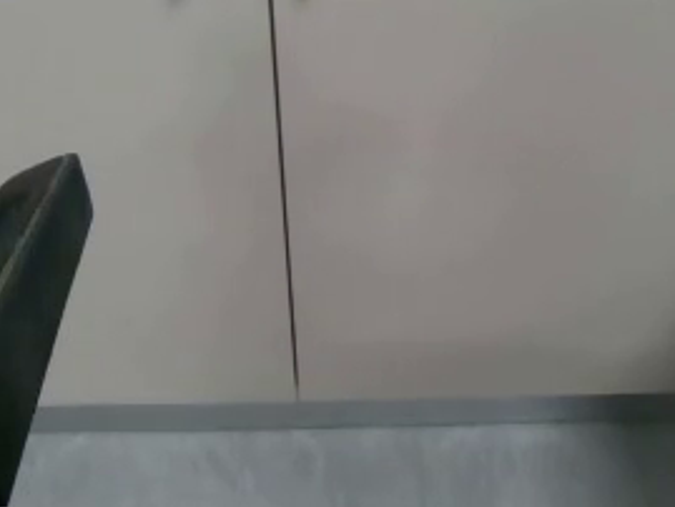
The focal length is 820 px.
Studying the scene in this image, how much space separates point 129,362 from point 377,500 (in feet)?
0.955

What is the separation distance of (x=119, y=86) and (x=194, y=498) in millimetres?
465

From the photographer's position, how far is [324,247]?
0.662 metres

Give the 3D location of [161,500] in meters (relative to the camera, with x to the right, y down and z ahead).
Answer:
(-0.180, 0.252, 0.840)

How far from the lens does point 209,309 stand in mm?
706

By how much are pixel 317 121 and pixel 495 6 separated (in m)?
0.147

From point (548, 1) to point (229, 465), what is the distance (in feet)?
1.900

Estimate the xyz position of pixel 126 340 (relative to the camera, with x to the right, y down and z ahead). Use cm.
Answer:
(-18.8, 7.7, 72.7)

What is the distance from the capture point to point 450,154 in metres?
0.604

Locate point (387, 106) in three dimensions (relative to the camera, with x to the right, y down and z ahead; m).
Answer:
(0.035, -0.104, 0.575)

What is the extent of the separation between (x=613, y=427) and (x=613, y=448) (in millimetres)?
27

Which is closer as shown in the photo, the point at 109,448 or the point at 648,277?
the point at 648,277

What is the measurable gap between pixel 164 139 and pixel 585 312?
0.394 m

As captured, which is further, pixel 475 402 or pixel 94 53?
pixel 475 402

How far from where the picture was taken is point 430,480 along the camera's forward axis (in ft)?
2.802

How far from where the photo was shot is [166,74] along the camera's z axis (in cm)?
55.0

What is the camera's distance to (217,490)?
850mm

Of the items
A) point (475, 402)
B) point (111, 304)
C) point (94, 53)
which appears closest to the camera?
point (94, 53)

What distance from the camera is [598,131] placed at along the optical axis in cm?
59.4

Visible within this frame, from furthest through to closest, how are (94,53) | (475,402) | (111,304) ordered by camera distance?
(475,402), (111,304), (94,53)

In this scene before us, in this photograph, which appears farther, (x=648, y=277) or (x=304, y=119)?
(x=648, y=277)

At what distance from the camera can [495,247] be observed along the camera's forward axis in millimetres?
667

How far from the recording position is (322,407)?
0.881 meters
